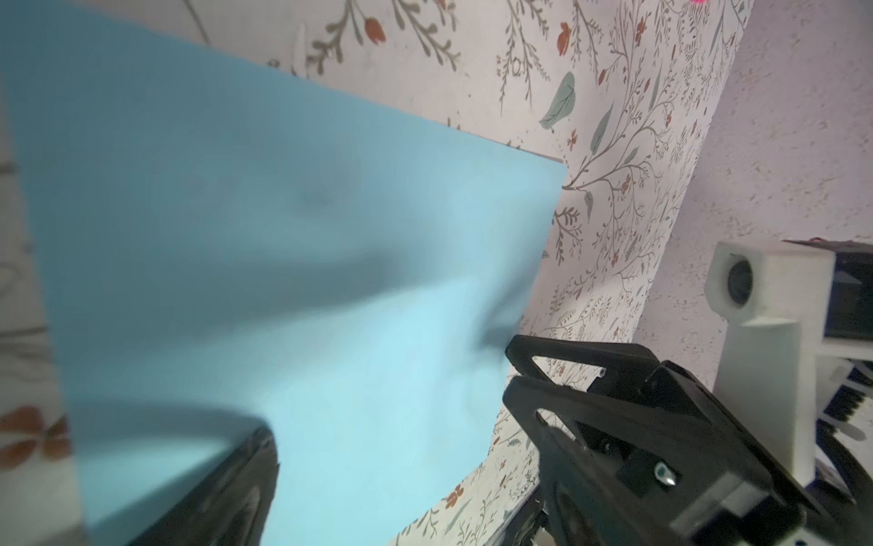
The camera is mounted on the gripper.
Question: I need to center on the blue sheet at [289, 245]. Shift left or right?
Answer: Left!

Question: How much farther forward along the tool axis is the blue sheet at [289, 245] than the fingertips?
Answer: About 16 mm along the axis.

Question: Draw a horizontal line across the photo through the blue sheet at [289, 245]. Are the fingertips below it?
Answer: Yes.

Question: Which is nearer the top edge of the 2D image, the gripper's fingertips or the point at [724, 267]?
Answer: The point at [724, 267] is closer to the top edge than the gripper's fingertips.

